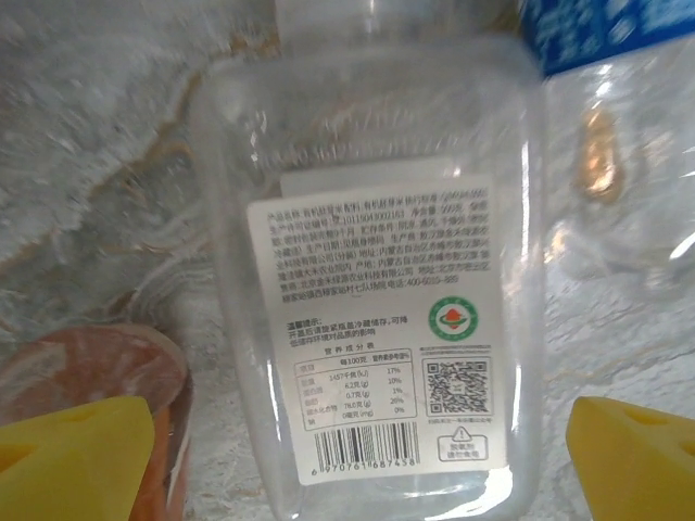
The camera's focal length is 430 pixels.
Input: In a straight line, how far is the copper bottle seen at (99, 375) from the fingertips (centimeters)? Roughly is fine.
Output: 9
